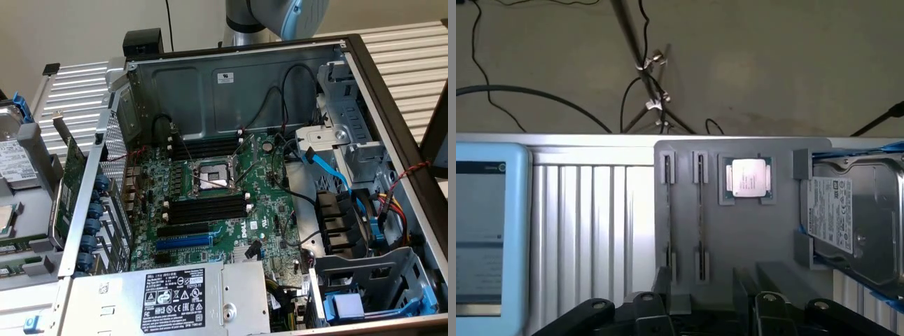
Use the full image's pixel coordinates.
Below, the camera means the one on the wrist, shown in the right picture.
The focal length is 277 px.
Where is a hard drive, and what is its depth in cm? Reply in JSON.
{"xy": [852, 217], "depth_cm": 22.1}
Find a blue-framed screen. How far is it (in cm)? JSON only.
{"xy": [484, 231], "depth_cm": 29.3}
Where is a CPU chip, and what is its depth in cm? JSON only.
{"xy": [748, 177], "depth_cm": 30.5}
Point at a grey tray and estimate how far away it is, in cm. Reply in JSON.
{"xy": [749, 237], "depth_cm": 31.8}
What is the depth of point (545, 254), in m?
0.324
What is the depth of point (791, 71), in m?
1.200
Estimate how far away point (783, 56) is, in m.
1.201
